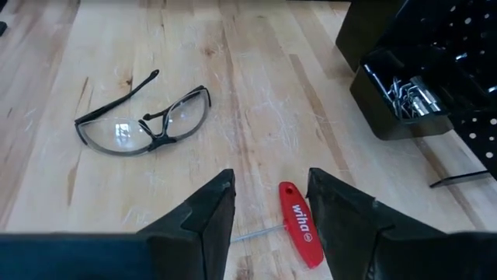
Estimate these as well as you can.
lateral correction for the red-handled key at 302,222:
right
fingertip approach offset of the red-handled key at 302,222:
83 millimeters
